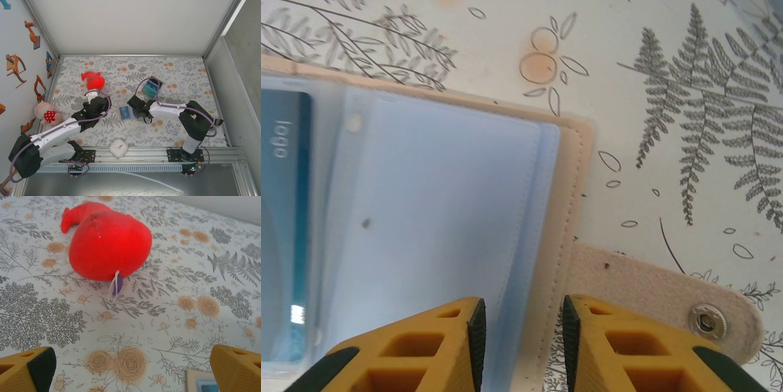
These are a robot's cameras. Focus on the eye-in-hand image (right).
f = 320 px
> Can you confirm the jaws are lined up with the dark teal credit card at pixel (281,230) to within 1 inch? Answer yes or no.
No.
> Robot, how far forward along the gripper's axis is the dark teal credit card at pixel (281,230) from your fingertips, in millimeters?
20 millimeters.
